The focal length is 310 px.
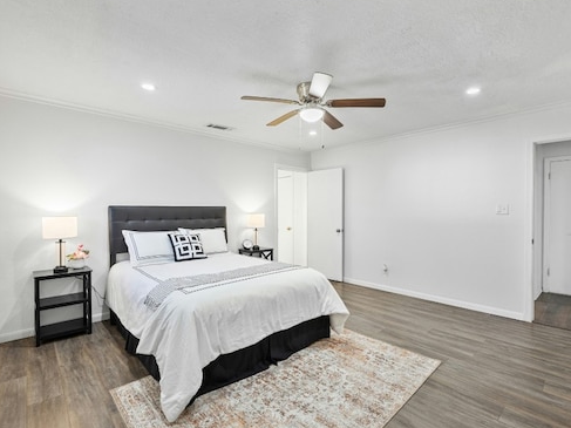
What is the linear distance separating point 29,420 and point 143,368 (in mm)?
749

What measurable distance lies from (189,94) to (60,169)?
1.68 m

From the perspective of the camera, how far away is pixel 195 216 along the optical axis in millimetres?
4444

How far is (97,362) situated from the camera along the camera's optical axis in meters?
2.66

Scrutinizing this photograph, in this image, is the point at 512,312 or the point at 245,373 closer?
the point at 245,373

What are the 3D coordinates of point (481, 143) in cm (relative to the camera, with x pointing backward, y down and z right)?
(-392, -90, 250)

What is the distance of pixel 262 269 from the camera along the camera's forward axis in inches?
122

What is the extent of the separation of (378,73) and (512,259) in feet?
9.26

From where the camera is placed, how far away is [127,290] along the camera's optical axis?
288 cm

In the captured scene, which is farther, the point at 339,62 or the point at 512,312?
the point at 512,312

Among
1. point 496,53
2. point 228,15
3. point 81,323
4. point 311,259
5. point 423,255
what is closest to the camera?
point 228,15

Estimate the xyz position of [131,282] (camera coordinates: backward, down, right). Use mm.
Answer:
(-2913, 635, -1434)

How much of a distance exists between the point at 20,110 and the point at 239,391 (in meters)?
3.45

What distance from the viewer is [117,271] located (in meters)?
3.37

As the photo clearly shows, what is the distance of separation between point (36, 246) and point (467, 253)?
5.07 metres

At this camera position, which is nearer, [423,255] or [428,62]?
[428,62]

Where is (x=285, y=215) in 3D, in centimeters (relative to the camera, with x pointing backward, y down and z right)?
(-681, 2, 0)

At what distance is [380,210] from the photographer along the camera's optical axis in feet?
16.3

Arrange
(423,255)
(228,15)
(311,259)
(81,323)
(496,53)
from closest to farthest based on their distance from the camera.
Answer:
1. (228,15)
2. (496,53)
3. (81,323)
4. (423,255)
5. (311,259)

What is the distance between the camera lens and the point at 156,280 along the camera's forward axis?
2727mm

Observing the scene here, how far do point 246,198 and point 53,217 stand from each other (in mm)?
2627

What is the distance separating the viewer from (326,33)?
204cm

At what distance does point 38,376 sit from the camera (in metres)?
2.44
